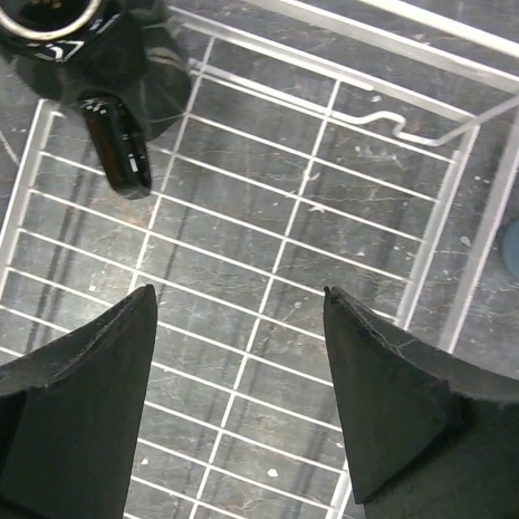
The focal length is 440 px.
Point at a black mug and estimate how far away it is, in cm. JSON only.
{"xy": [94, 47], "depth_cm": 17.0}
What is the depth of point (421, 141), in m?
0.31
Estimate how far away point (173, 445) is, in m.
0.33
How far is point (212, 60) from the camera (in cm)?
31.9
